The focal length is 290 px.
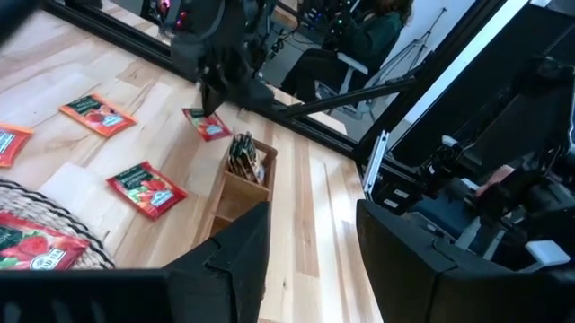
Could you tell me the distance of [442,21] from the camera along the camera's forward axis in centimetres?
278.6

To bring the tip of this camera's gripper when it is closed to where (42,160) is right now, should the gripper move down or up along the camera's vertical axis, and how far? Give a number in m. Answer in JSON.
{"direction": "up", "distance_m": 0.024}

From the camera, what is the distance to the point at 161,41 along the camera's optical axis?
25.19 inches

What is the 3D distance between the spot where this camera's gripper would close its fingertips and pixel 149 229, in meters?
0.289

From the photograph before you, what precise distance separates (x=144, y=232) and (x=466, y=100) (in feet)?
8.951

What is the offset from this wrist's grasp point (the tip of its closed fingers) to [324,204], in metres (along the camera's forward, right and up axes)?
(0.434, 0.056, -0.055)

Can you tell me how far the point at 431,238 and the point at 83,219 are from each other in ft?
1.132

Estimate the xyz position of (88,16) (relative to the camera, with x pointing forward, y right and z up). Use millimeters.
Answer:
(574, -400, 295)

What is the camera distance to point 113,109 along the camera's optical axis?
0.438 metres

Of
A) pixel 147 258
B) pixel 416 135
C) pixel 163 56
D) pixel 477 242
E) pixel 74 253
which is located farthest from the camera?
pixel 416 135

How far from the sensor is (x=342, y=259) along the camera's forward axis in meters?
0.462

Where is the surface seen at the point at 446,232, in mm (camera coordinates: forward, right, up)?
(1398, 764, -332)

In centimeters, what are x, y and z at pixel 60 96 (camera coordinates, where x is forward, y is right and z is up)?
(40.7, -32.4, 9.6)

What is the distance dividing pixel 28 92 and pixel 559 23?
8.614 ft

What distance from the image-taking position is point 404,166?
0.796 metres

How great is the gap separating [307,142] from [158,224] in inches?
16.40

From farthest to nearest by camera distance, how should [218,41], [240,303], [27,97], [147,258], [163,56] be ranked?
1. [163,56]
2. [27,97]
3. [218,41]
4. [147,258]
5. [240,303]

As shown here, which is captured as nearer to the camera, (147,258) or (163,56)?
(147,258)

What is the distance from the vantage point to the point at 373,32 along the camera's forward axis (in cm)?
170.8

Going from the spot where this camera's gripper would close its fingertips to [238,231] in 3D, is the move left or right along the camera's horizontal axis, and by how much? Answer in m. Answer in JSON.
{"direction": "left", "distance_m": 0.024}

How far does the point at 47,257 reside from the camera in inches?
9.94

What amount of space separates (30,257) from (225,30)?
291 millimetres

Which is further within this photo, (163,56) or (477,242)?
(477,242)

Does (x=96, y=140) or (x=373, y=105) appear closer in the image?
(x=96, y=140)

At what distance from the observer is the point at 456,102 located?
2508 millimetres

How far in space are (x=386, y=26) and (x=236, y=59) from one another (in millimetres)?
1637

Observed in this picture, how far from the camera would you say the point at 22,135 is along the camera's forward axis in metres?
0.332
